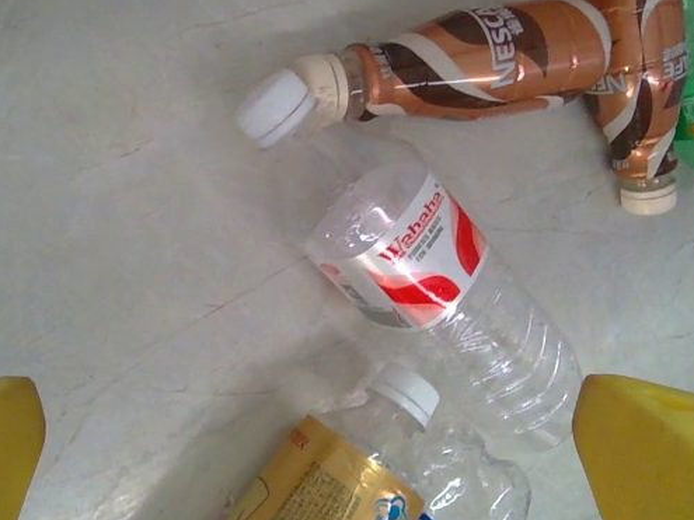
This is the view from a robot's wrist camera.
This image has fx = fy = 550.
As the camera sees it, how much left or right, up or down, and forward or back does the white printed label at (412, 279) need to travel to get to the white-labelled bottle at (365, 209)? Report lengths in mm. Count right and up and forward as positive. (-19, +29, +6)
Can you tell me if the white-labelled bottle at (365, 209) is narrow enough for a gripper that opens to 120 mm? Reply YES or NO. YES.
